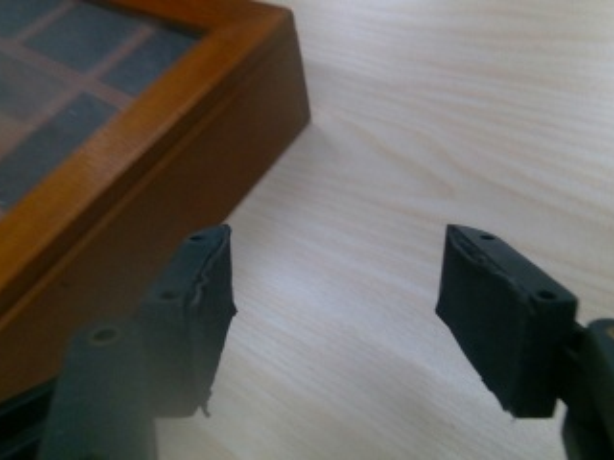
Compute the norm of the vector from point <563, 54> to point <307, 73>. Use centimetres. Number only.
13.8
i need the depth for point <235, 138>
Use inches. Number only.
6.9
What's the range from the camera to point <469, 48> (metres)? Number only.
0.236
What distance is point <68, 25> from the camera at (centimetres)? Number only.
20.2
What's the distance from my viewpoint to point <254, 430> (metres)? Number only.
0.147
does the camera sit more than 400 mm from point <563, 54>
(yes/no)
No.
